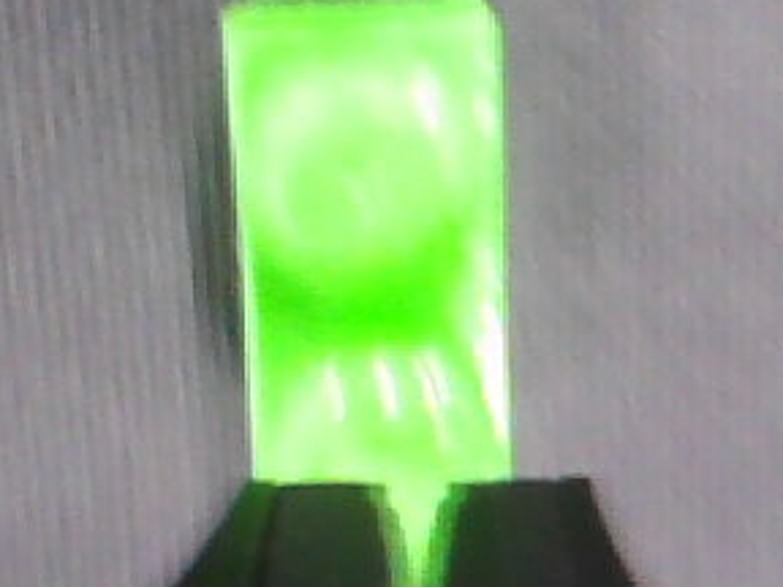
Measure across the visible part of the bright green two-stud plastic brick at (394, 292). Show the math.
Actual size ≈ 3.0 cm
Edge pixels: (244, 297), (503, 290)
Apparent size = √((503 − 244)² + (297 − 290)²) = 259 px
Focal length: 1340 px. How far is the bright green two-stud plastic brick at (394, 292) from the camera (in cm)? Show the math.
Depth = focal length × actual size ÷ apparent size = 1340 × 3.0 ÷ 259 = 15.5 cm
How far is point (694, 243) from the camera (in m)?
0.187
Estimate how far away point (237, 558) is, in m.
0.096
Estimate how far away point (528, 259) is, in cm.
18.9
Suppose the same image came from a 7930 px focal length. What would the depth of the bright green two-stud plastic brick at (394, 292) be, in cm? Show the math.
Depth = focal length × actual size ÷ apparent size = 7930 × 3.0 ÷ 259 = 91.9 cm
